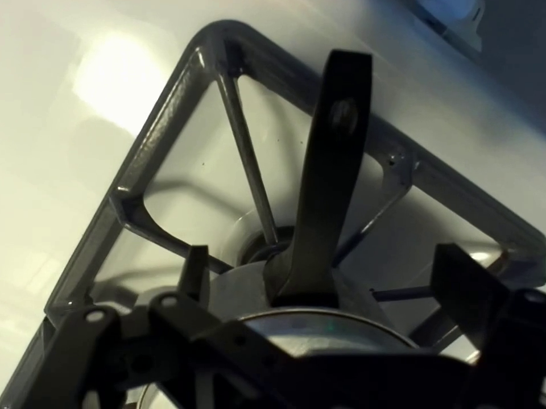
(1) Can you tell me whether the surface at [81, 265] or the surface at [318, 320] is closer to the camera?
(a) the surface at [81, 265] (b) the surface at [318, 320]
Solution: (b)
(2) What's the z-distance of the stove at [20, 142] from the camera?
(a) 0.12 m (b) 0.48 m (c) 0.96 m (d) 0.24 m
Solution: (d)
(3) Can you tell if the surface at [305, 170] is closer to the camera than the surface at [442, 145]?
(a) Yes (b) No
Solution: (a)
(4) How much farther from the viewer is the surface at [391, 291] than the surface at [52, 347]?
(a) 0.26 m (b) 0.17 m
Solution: (b)
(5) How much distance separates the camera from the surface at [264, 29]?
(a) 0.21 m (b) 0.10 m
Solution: (a)
